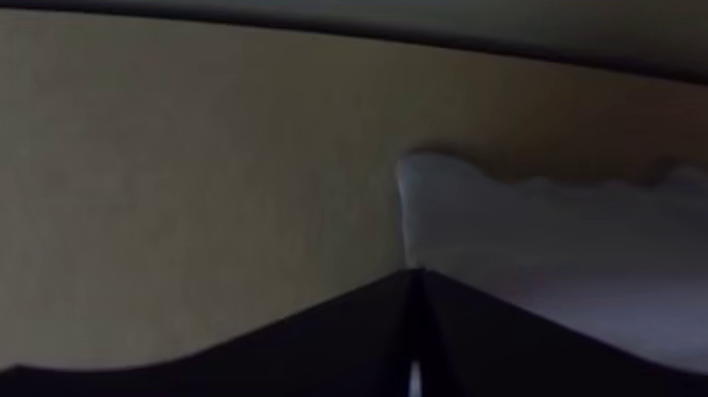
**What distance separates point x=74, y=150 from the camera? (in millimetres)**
Approx. 232 mm.

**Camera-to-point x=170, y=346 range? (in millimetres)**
Approx. 211 mm.

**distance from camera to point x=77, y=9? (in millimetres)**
Approx. 283 mm.

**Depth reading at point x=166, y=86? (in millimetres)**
Approx. 246 mm.

